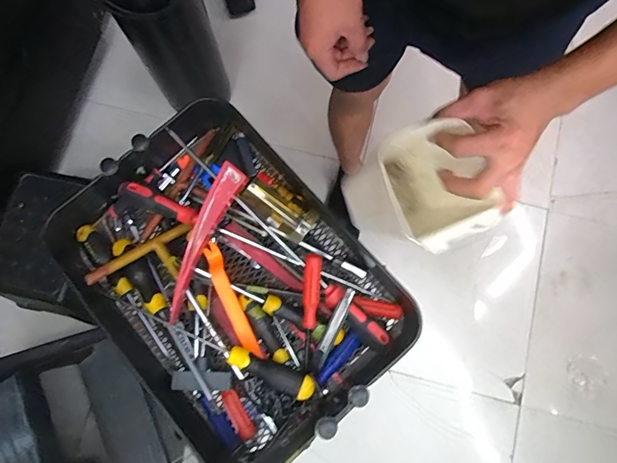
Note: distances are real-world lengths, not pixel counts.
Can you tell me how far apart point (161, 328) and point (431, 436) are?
4.414 feet

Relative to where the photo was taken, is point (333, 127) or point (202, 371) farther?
point (333, 127)

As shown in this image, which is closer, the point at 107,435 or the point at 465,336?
the point at 107,435

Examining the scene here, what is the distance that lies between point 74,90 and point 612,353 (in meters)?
1.866

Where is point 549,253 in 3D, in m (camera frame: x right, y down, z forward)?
(0.764, 0.071, 1.317)

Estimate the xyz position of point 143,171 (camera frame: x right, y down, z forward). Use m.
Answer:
(-0.235, -0.086, 0.584)

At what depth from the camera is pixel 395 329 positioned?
1.847ft

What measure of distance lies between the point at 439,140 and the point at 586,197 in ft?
4.031

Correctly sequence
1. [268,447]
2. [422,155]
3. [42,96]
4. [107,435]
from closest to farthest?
[422,155]
[268,447]
[107,435]
[42,96]

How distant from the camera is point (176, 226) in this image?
56.0 cm

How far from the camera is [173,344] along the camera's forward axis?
0.563 m

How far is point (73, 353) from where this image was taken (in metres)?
0.991

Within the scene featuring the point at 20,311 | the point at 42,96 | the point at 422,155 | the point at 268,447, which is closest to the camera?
the point at 422,155

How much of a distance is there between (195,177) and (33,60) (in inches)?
34.43

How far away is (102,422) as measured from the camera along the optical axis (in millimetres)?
1009

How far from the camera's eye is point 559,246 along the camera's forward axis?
132.0 cm

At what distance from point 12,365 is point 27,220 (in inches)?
14.85

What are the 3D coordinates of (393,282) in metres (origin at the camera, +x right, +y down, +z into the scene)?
(0.119, 0.071, 0.576)

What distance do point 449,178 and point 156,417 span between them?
98.6 cm

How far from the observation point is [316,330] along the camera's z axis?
1.756 ft

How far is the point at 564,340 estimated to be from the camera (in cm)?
126.5

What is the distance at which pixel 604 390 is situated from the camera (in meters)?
1.214

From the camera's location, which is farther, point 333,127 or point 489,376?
point 489,376
